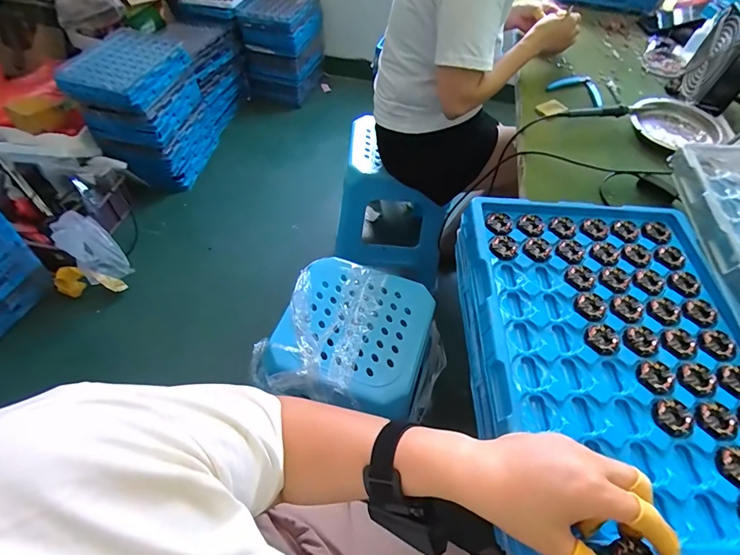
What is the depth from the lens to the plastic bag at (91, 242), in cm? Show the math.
Edges: (60, 215), (121, 279)
Physical size across the view ≈ 30.5 cm
Apparent size = √((121 - 60)² + (279 - 215)²) = 88 px
Focal length ≈ 400 px
Distance = focal length · physical size / apparent size = 400 · 30.5 / 88 = 138.6 cm
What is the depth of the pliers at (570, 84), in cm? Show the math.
Edges: (546, 86), (603, 105)
Physical size across the view ≈ 12.0 cm
Apparent size = √((603 - 546)² + (105 - 86)²) = 60 px
Distance = focal length · physical size / apparent size = 400 · 12.0 / 60 = 80.0 cm
